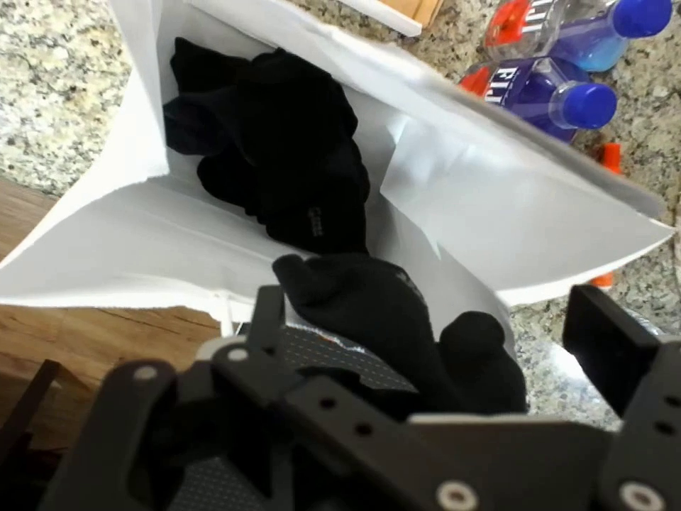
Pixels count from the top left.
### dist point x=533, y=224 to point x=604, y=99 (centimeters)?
Around 17.8 centimeters.

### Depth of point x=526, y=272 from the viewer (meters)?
Around 0.229 meters.

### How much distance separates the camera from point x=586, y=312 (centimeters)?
Around 14.9 centimeters.

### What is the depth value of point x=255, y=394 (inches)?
Around 3.9 inches.

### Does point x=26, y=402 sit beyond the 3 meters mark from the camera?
No.

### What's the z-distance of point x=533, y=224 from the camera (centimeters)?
Around 23.5 centimeters.

